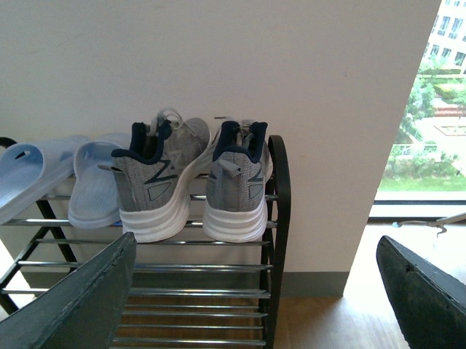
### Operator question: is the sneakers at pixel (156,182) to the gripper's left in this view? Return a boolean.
true

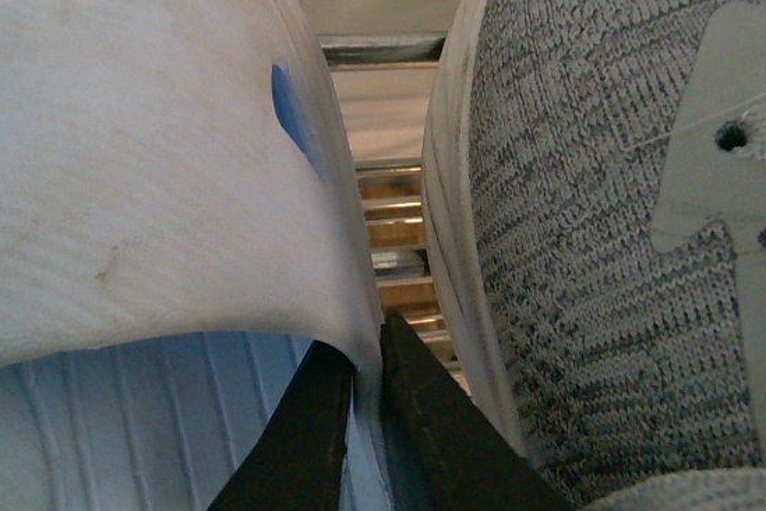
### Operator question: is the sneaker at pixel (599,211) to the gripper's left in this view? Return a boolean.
false

